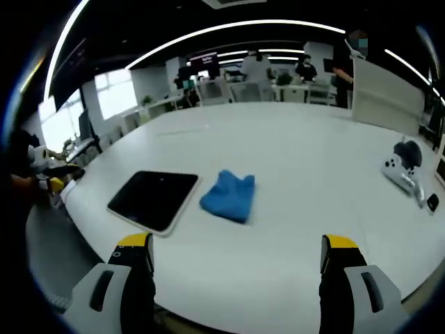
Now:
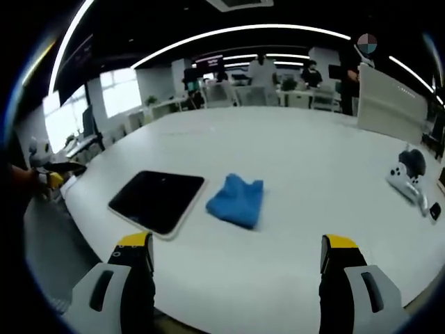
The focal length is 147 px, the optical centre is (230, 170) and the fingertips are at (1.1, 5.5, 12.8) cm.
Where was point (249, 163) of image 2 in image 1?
[242, 158]
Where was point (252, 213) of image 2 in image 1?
[244, 207]
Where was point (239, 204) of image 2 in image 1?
[231, 200]
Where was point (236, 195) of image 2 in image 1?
[228, 191]
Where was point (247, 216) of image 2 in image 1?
[239, 211]
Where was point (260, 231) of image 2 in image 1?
[252, 225]
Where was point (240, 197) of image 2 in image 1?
[232, 192]
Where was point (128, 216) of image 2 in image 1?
[126, 216]
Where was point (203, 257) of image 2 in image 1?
[198, 252]
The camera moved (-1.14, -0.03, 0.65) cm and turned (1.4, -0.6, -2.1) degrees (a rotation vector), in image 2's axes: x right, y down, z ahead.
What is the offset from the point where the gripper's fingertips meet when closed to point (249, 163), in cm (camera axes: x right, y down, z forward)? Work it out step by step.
Match in image 1: (242, 158)
Lens distortion: small
Without the rotation = (242, 158) rotated by (-1.4, 0.6, 2.1) degrees = (244, 162)
Parallax in x = 244 - 249 = -5 px, too small to triangulate
Depth ~ 36.4 cm
Right of the camera = (x - centre x) * depth / focal length = (249 - 230) * 36.4 / 147 = 4.7 cm
Down from the camera = (y - centre y) * depth / focal length = (163 - 170) * 36.4 / 147 = -1.7 cm
From the fingertips = (right, down, depth) - fingertips = (4.7, -1.7, 36.4) - (1.1, 5.5, 12.8) = (3.6, -7.2, 23.6) cm
Is that point where the fingertips would close? no
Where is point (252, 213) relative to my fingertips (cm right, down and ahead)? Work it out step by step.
Match in image 1: (244, 207)
Lens distortion: small
Without the rotation = (244, 207) rotated by (-1.4, 0.6, 2.1) degrees = (244, 211)
Parallax in x = 244 - 252 = -8 px, too small to triangulate
Depth ~ 21.2 cm
Right of the camera ~ 3.2 cm
Down from the camera ~ 6.4 cm
From the fingertips = (right, down, depth) - fingertips = (3.2, 6.4, 21.2) - (1.1, 5.5, 12.8) = (2.1, 0.9, 8.4) cm
Is that point where the fingertips would close? no
